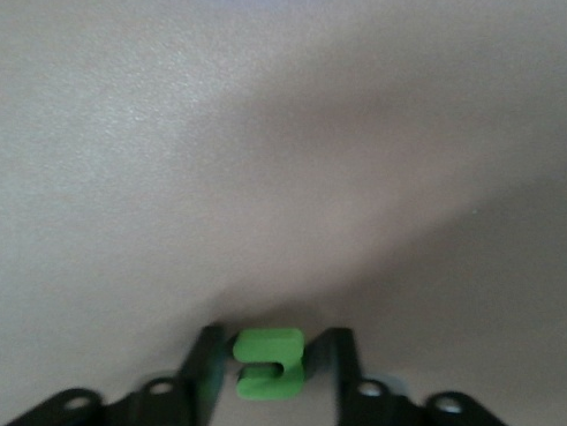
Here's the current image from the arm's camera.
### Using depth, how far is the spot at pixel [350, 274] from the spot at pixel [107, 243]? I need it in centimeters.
around 8.5 centimeters

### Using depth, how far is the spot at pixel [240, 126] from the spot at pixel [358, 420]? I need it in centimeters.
around 9.2 centimeters

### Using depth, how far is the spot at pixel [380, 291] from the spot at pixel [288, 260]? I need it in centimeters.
around 3.4 centimeters

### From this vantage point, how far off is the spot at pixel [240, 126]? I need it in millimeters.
around 145 millimeters

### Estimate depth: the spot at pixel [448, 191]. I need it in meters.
around 0.143 meters

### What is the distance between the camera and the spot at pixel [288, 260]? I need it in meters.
around 0.154 meters

